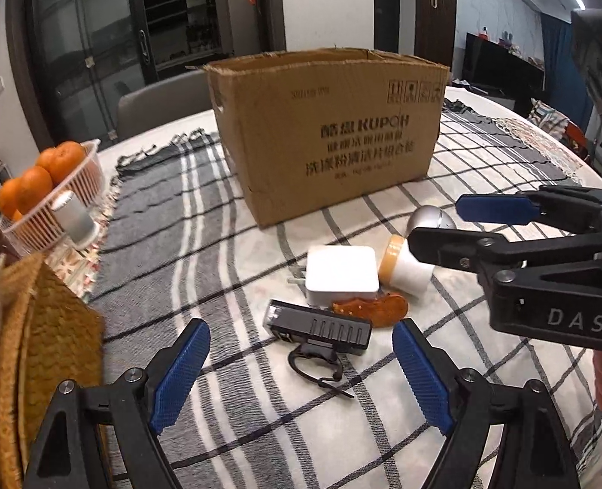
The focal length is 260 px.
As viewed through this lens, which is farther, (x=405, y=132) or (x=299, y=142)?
(x=405, y=132)

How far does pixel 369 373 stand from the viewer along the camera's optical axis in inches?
6.34

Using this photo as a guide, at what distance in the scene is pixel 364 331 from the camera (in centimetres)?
15.7

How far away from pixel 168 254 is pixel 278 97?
0.183m

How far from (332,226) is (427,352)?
187mm

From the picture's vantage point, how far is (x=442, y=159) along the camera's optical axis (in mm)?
353

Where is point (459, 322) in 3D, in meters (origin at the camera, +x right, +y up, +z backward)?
(0.128, -0.062, -0.179)

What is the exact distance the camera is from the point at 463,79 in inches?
93.95

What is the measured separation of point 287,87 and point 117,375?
0.263 m

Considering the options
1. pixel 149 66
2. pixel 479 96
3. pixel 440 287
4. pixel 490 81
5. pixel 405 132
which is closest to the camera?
pixel 440 287

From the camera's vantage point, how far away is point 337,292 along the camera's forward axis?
184mm

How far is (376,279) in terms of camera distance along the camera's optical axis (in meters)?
0.187

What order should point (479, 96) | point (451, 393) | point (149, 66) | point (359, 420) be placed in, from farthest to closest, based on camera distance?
point (149, 66) → point (479, 96) → point (359, 420) → point (451, 393)

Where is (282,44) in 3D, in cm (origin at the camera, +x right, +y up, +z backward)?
(-10.1, 111.0, -115.8)

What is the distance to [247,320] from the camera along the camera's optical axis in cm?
19.5

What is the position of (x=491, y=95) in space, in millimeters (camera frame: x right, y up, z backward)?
(2444, 1944, -2338)

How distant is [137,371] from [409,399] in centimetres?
16.1

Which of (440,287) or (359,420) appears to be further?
(440,287)

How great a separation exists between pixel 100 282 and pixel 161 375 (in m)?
0.230

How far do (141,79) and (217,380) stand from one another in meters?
1.674

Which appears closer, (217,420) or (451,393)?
(451,393)

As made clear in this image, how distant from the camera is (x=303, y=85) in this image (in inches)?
6.80

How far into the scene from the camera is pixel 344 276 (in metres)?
0.192
